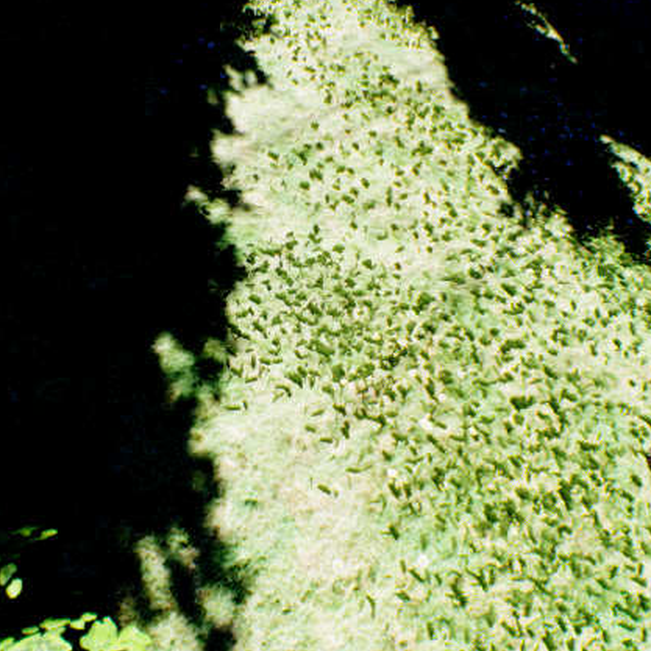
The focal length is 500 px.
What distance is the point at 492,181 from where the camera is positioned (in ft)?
21.1

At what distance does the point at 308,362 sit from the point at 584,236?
4109mm

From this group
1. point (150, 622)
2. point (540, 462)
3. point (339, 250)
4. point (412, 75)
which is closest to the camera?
point (150, 622)

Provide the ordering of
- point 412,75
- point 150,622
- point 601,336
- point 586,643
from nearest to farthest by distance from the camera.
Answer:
point 150,622, point 586,643, point 601,336, point 412,75

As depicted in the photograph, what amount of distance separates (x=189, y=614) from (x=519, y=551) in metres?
2.41

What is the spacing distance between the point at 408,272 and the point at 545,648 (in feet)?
10.1

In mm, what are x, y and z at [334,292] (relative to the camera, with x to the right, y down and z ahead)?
(70, -321, 4682)

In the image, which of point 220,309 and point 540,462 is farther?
point 540,462

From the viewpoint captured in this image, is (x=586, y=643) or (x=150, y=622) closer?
(x=150, y=622)

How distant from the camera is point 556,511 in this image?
4.29 meters

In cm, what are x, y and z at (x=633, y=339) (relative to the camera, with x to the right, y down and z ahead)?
(320, 11, 570)

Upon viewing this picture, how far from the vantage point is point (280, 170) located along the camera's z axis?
17.3 ft

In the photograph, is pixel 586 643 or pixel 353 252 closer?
pixel 586 643

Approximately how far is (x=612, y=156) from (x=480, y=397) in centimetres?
526

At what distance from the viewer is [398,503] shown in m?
3.89

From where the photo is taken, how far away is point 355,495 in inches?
150

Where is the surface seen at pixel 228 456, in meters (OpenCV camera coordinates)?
(-0.70, 0.92, 3.61)

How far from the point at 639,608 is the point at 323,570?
2.42 m

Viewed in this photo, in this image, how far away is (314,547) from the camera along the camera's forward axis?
3.53 m

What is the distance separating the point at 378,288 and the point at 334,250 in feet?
1.85

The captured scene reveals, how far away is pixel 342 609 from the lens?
341cm

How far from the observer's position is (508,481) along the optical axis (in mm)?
4308

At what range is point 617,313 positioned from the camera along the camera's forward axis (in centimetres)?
576
